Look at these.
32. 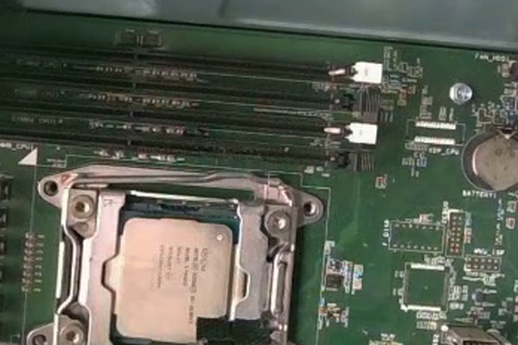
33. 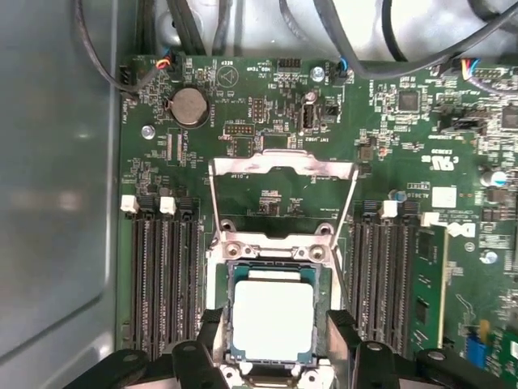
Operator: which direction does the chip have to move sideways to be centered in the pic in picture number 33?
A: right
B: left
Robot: B: left
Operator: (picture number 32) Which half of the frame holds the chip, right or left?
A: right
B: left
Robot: B: left
